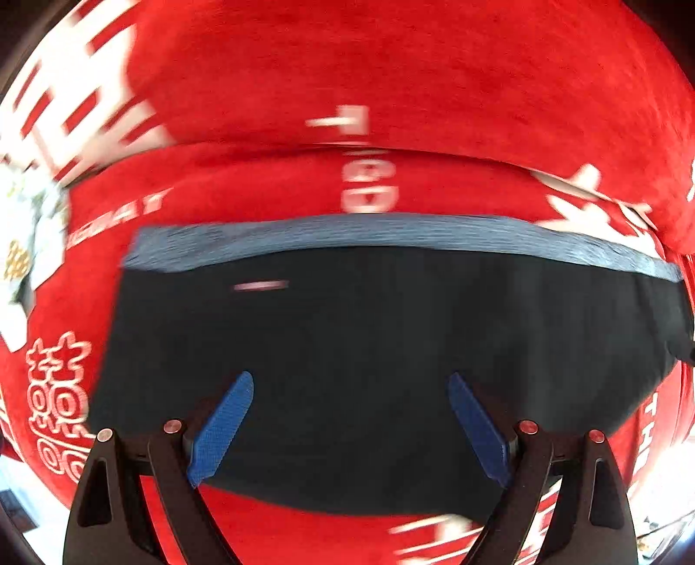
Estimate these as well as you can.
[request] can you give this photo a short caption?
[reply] a gripper held over a dark piece of clothing spread out on red fabric with pale lettering.
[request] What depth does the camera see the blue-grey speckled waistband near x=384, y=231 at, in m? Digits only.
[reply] 0.197
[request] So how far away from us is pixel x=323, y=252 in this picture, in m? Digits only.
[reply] 0.196
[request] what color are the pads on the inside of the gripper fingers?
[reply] the pads are blue.
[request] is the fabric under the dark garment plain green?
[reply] no, the fabric under it is red with pale characters and letters on it.
